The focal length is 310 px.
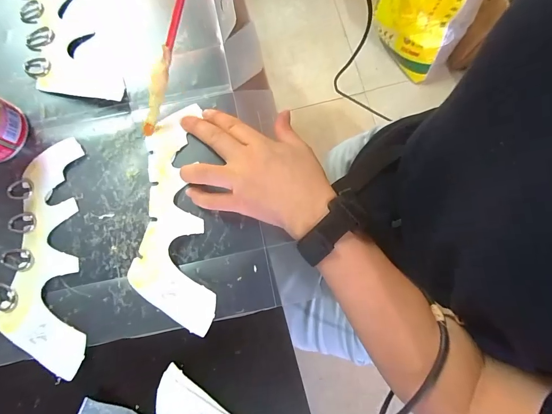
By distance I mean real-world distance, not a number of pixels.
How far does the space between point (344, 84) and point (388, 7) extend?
0.255 meters

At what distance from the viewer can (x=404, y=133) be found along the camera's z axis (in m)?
0.365

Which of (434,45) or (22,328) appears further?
(434,45)

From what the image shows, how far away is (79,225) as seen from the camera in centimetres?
29.4

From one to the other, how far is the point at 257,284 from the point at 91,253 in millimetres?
163

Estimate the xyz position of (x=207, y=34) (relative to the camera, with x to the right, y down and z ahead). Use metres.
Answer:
(-0.074, -0.184, 0.332)

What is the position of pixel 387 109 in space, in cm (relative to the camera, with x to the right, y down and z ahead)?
(41.3, -36.2, 116.7)

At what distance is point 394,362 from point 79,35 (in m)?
0.435

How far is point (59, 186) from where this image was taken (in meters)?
0.298

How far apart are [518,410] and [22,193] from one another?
43.6 centimetres

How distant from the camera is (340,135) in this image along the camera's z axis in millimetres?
1114

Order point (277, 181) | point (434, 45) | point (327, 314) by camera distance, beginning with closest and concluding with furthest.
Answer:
point (277, 181), point (327, 314), point (434, 45)

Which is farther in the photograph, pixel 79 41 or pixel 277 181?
pixel 79 41

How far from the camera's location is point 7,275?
28.2cm

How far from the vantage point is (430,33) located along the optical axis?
0.987m

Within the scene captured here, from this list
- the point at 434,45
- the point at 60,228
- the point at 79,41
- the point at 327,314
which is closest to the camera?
the point at 60,228

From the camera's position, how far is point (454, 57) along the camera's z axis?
1.090 metres

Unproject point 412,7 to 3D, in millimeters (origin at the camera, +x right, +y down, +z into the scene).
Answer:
(396, -580, 921)

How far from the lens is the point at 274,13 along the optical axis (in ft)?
3.636

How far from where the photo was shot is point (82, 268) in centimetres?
28.7

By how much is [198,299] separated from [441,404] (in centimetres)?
20.4

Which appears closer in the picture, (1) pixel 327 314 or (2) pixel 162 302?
(2) pixel 162 302

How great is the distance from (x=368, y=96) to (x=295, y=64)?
293mm
